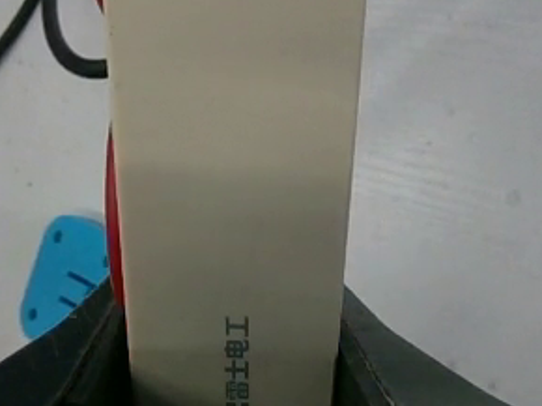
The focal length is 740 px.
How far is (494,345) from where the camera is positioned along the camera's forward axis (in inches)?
10.24

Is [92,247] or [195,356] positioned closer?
[195,356]

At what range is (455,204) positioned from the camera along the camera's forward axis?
27.5 centimetres

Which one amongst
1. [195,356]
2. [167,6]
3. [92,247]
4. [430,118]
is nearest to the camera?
[167,6]

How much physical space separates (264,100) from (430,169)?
0.681ft

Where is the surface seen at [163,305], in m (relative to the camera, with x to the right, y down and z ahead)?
(-0.014, 0.013, 0.094)

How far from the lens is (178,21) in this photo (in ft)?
0.257

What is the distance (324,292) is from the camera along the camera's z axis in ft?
0.312

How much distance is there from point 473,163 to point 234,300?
19.7 cm

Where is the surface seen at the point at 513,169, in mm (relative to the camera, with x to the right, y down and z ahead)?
(86, -12, 266)

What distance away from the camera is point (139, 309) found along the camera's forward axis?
0.094 m

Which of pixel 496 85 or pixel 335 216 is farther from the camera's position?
pixel 496 85

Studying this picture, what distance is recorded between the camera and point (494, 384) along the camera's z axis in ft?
0.846

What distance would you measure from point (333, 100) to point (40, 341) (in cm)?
5.3

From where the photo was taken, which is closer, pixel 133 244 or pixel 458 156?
pixel 133 244

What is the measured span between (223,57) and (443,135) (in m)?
0.213

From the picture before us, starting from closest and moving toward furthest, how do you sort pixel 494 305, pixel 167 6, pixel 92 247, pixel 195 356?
pixel 167 6 → pixel 195 356 → pixel 494 305 → pixel 92 247

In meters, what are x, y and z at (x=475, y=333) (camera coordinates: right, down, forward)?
(0.072, 0.046, 0.264)

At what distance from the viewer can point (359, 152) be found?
0.975ft

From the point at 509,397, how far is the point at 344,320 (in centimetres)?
16.6

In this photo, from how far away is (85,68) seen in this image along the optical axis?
1.239 ft

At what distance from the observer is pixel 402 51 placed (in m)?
0.294
